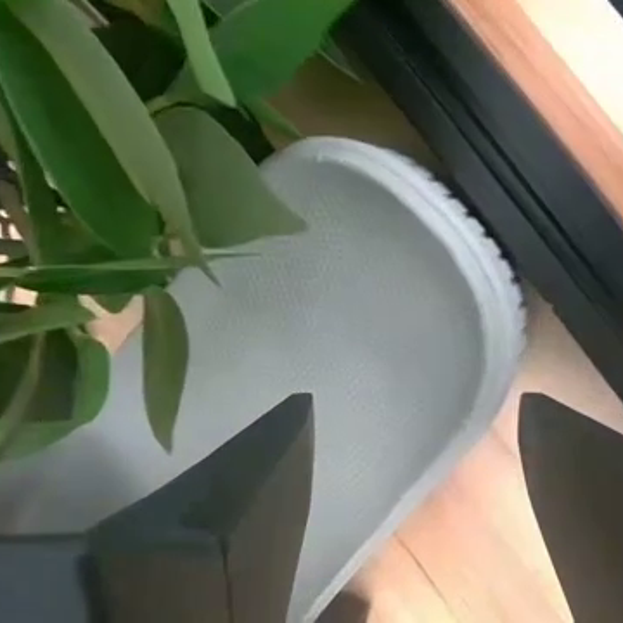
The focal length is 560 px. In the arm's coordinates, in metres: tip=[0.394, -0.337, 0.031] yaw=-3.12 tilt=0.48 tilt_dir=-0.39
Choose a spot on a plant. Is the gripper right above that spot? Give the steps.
Plant: at (82, 135)
Going straight down, the gripper lands at: (446, 391)
Error right in the picture ~ -0.037 m
Error up in the picture ~ 0.048 m
Picture right, in the arm's axes = (cos(yaw), sin(yaw)) = (cos(-3.12), sin(-3.12)) = (-1.000, -0.022)
Picture up, in the arm's axes = (-sin(yaw), cos(yaw)) = (0.022, -1.000)
Move = error right * picture right + error up * picture up = -0.037 * (-1.000, -0.022) + 0.048 * (0.022, -1.000) = (0.038, -0.047) m
Goal = tip + move = (0.394, -0.337) + (0.038, -0.047) = (0.432, -0.384) m
Distance to move = sqrt(0.038**2 + (-0.047)**2) = 0.060 m
Lined up (within 0.02 m)? 0.060 >= 0.02, so no
